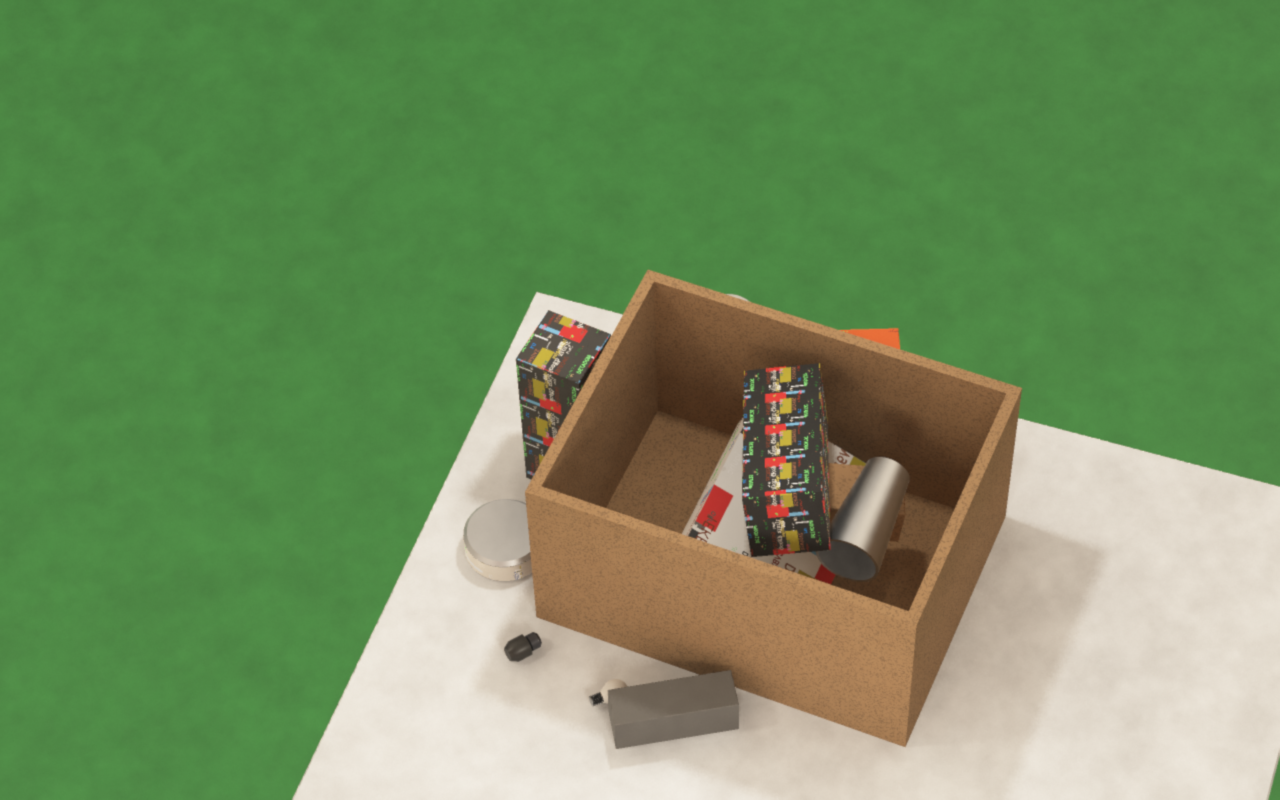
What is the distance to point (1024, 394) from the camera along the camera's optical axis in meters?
4.314

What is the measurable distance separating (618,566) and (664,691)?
13.5 cm

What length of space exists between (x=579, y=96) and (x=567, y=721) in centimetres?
185.3

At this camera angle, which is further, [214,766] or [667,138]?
[667,138]

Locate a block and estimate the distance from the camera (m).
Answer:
(673,709), 2.960 m

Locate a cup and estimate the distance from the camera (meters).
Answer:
(866, 521), 2.936 meters

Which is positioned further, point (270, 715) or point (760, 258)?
point (760, 258)

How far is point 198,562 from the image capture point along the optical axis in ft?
13.682

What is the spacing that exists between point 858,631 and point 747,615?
0.391 feet

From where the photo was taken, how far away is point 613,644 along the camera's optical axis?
3062 mm

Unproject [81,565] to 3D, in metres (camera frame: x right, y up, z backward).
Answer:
(-0.770, -0.228, -4.172)

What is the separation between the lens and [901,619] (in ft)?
9.223

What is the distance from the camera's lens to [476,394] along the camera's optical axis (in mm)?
4336

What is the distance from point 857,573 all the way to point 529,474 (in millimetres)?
404

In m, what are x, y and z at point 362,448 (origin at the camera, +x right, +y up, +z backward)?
(-0.393, -0.069, -4.282)

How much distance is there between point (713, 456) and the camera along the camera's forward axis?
3199 mm

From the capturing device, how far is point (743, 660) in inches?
117.39

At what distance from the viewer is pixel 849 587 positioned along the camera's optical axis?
309.4cm

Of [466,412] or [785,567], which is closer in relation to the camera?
[785,567]
